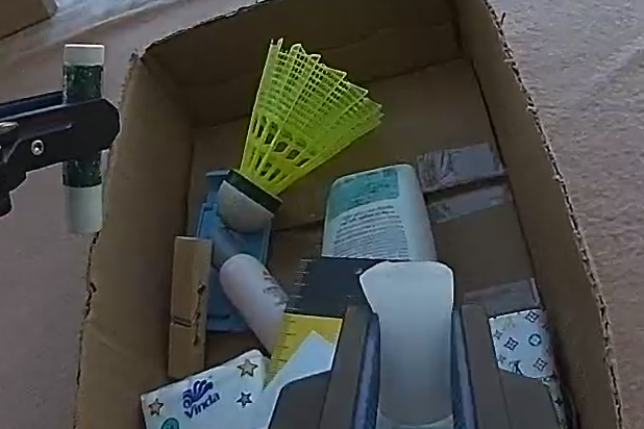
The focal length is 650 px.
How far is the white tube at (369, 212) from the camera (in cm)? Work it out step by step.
Physical size: about 4.2 cm
Edges: (325, 212), (427, 212)
Size in pixels = 427 - 325 = 102 px
Depth = focal length * physical size / size in pixels = 650 * 4.2 / 102 = 26.8 cm
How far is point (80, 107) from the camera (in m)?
0.18
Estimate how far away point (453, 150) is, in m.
0.29
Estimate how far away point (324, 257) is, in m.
0.23
